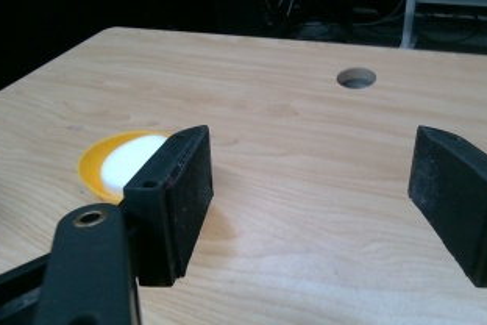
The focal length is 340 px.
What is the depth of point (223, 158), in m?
0.36
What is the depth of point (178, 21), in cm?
143.1
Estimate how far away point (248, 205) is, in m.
0.30
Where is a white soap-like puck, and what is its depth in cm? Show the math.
Pixel: (128, 157)
Opposite edges: (104, 188), (147, 134)
Span in pixels = √((147 - 104)² + (188 - 134)²) = 69 px
Actual span ≈ 5.9 cm
Distance from the camera = focal length · actual span / span in pixels = 340 · 5.9 / 69 = 29.1 cm
